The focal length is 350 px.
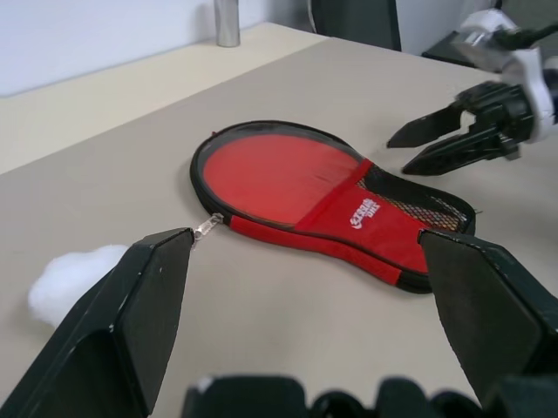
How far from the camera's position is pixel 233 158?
35.3 centimetres

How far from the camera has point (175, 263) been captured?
3.42 inches

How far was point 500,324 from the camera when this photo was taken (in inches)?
2.63

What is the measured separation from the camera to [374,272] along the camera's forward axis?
0.263 metres

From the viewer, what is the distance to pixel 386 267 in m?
0.255

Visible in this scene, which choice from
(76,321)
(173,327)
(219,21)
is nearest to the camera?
(76,321)

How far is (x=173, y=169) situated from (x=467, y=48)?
0.304m

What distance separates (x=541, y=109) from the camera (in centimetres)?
26.9

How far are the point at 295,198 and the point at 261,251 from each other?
60 millimetres

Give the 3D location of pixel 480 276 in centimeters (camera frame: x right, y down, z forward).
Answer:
(4.4, 1.4, 7.4)

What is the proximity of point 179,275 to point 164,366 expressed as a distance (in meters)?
0.022

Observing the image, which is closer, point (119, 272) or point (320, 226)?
point (119, 272)

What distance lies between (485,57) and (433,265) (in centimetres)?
29.4

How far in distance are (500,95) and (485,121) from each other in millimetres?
23

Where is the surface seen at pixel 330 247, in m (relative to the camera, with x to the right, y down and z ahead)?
(0.041, 0.030, 0.276)

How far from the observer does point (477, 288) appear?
0.245 ft

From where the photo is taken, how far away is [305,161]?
0.357 metres

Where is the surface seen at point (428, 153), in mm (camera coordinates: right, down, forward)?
(145, -55, 331)

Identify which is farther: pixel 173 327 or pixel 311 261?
pixel 311 261

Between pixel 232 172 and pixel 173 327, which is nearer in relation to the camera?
pixel 173 327

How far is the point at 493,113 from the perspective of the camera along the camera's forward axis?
0.283 m

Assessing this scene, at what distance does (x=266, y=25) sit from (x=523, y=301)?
3.109ft

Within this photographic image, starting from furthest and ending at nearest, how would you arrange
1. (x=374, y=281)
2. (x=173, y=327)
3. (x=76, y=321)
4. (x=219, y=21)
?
1. (x=219, y=21)
2. (x=374, y=281)
3. (x=173, y=327)
4. (x=76, y=321)
